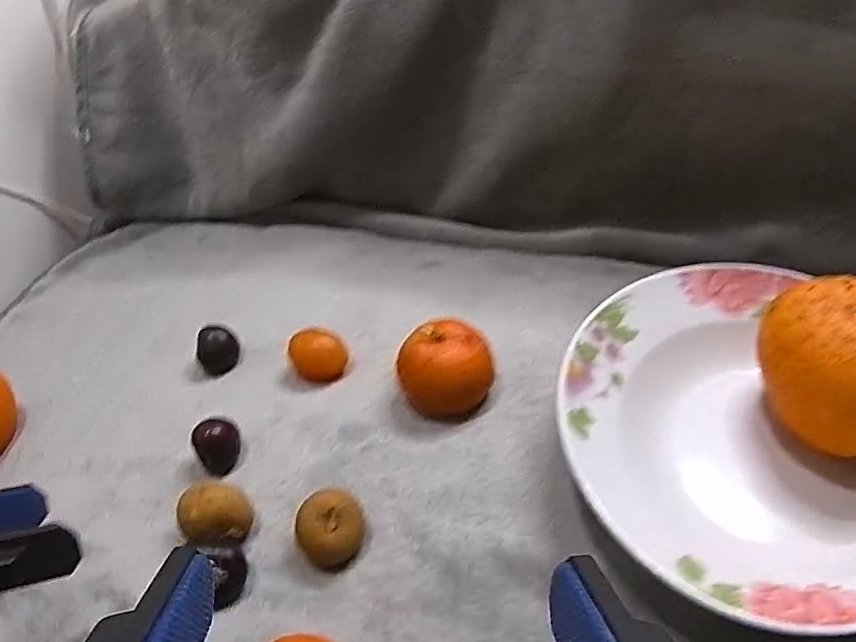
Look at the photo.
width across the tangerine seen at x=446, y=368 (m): 0.040
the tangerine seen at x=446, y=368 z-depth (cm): 24.1
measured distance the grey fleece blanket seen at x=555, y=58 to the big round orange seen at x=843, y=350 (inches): 7.7
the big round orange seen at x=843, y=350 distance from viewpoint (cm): 16.1
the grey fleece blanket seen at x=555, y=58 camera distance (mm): 257
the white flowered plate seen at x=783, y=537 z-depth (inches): 6.9
